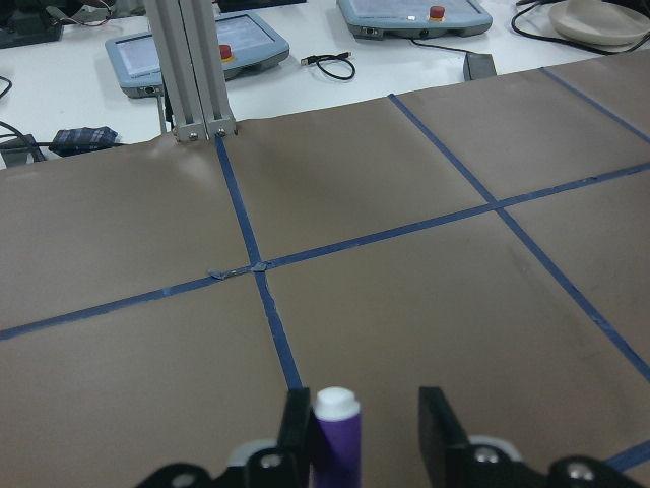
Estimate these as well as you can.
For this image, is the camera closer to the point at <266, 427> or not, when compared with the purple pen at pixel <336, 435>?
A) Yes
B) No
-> B
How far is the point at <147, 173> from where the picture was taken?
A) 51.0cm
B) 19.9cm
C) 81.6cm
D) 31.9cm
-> A
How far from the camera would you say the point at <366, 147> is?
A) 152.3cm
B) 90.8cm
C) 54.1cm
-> C
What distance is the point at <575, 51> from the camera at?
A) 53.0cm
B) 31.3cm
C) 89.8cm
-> C
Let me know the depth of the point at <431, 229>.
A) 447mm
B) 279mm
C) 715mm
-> A
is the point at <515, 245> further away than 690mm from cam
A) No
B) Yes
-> A
